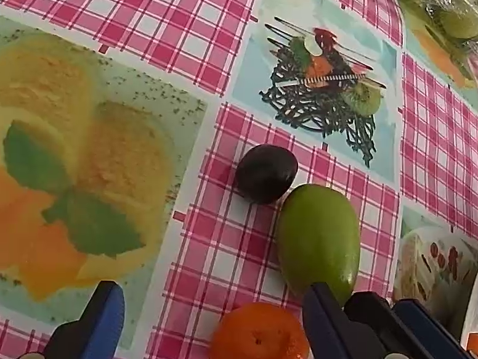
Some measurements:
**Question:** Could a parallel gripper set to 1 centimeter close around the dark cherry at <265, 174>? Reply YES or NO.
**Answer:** NO

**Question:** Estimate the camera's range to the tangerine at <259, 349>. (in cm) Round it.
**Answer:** 12 centimeters

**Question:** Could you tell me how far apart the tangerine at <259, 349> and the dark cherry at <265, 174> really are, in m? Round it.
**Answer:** 0.07 meters

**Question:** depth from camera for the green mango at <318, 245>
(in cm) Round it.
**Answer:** 14 centimeters

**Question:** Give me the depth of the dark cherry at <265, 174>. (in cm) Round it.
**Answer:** 15 centimeters

